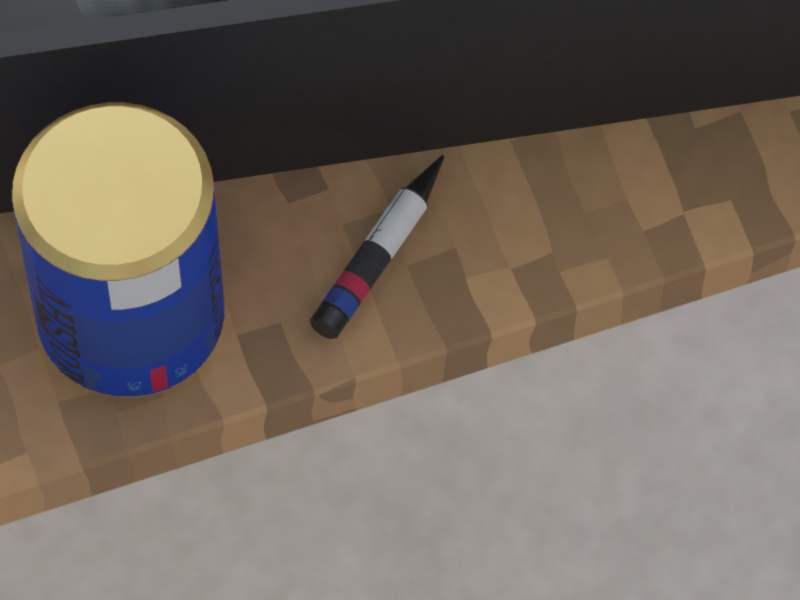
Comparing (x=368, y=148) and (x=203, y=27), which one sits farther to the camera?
(x=368, y=148)

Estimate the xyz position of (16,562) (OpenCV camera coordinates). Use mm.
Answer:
(-254, 174, 2382)

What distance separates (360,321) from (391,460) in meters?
1.00

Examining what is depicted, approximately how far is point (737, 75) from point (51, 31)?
0.932 ft

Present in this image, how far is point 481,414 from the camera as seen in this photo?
2432 mm

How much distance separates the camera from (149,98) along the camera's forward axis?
1.38 m

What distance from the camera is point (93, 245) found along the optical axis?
130.8 cm

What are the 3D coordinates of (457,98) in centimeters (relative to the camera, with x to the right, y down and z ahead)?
(2.3, -7.9, 141.7)

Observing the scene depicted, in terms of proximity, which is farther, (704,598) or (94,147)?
(704,598)

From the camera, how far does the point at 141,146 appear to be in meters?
1.33

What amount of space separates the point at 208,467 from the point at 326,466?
3.12 inches

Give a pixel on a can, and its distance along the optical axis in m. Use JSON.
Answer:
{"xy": [121, 248], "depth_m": 1.307}

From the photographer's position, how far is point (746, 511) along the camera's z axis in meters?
2.40

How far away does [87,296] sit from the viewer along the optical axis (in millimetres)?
1321

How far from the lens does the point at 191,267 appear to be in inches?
52.26

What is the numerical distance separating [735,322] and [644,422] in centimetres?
9.9

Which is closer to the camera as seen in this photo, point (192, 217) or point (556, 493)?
point (192, 217)

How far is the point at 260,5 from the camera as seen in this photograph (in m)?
1.34
